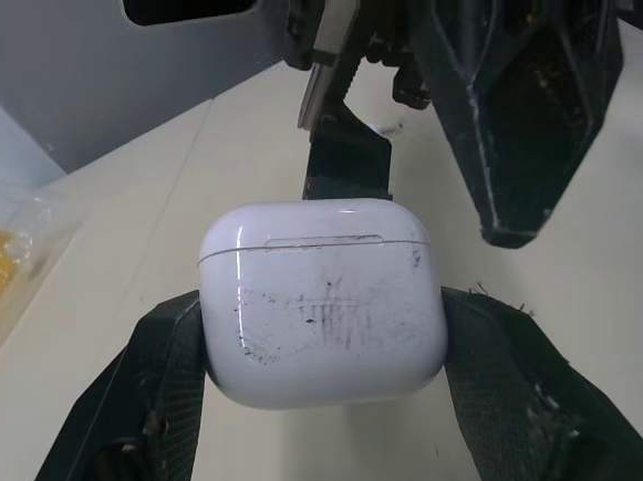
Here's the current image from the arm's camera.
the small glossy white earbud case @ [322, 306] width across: 0.047 m
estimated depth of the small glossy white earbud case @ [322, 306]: 0.082 m
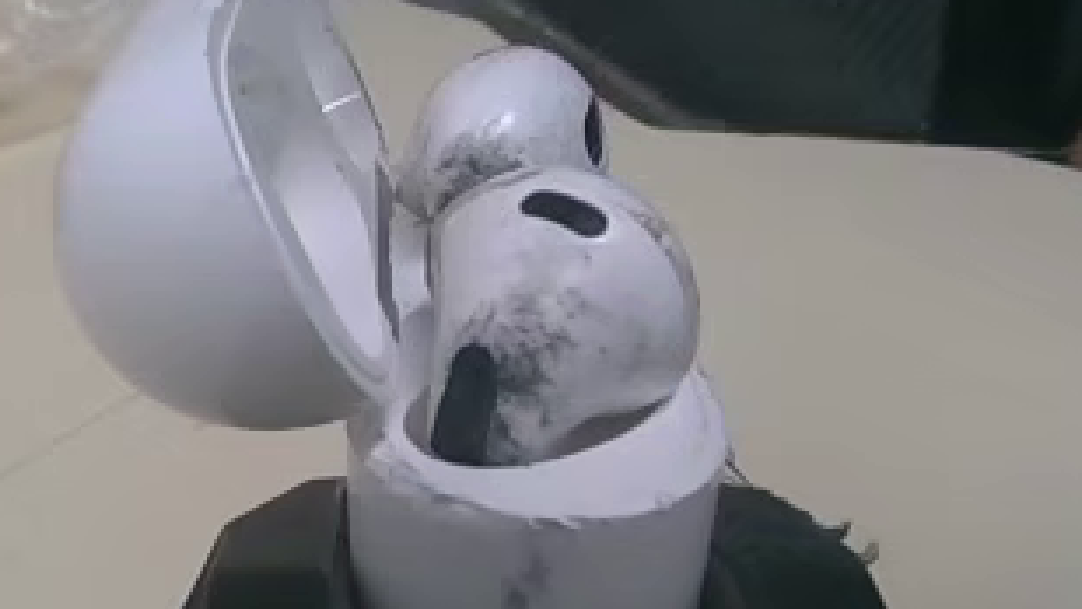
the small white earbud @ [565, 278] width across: 0.014 m
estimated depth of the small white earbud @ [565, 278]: 0.069 m
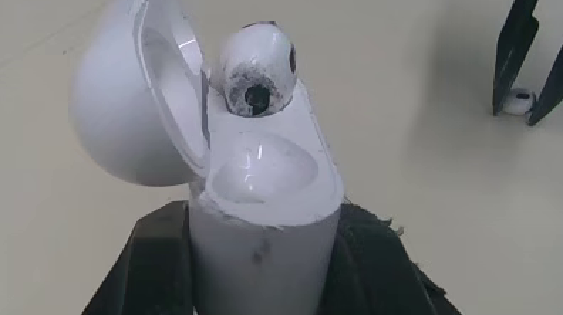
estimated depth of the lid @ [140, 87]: 0.069 m
